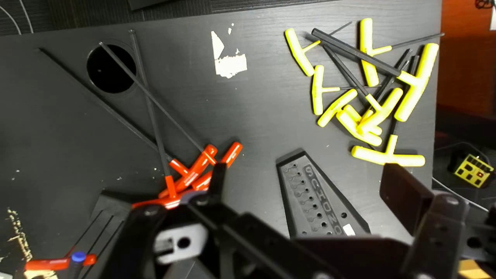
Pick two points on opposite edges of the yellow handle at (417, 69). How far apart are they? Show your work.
Real size ≈ 12.7 cm
Edge pixels: (394, 116), (431, 43)
Size in the image = √((431 − 394)² + (116 − 43)²) = 82 px
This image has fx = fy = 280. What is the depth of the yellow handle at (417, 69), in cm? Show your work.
Distance from the camera = focal length × real size ÷ size in the image = 280 × 12.7 ÷ 82 = 43.4 cm
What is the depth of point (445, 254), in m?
0.079
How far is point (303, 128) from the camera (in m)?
0.488
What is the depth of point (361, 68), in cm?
46.8
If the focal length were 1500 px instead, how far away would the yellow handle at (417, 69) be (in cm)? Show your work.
Distance from the camera = focal length × real size ÷ size in the image = 1500 × 12.7 ÷ 82 = 232.3 cm
